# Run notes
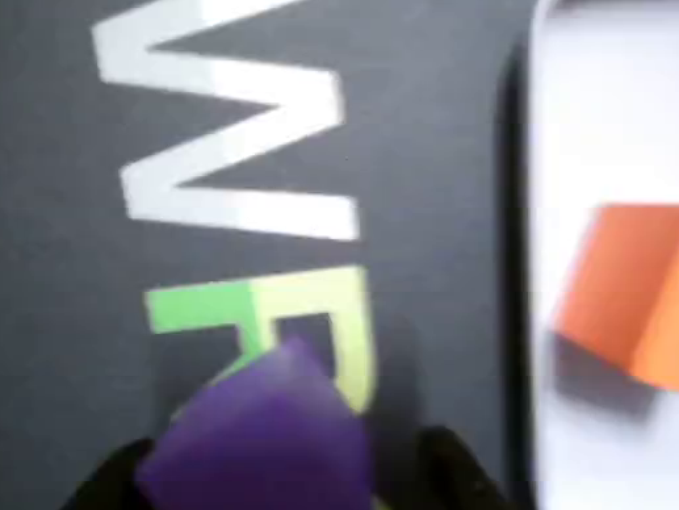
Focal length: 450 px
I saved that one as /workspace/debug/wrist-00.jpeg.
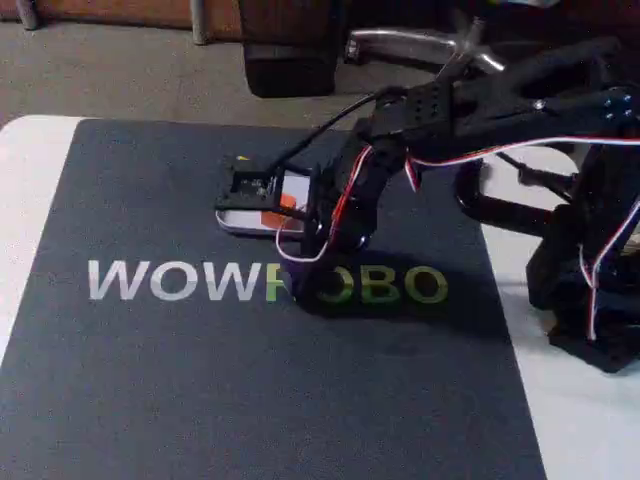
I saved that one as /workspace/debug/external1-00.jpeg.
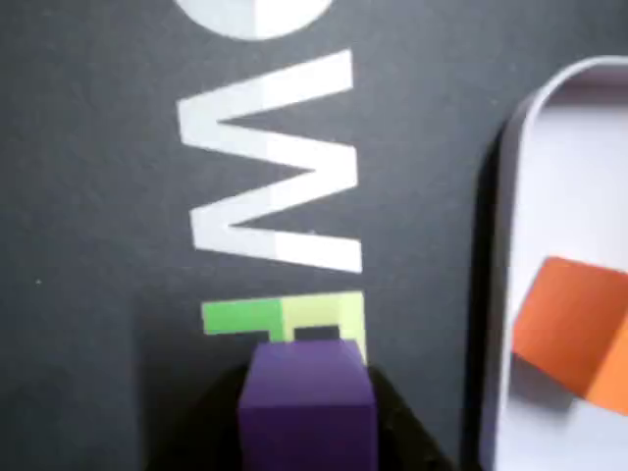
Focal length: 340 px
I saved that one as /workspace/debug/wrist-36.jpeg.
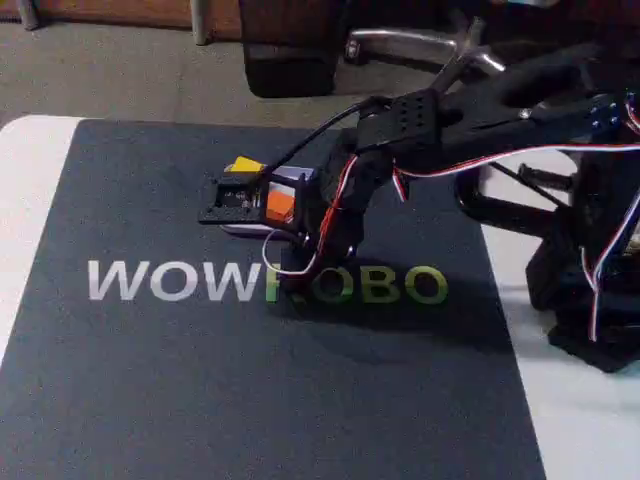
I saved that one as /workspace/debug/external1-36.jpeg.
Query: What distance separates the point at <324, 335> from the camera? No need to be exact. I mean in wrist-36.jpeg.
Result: 9 cm
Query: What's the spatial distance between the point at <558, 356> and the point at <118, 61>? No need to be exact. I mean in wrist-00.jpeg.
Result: 11 cm
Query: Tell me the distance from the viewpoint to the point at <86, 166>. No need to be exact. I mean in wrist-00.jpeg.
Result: 10 cm
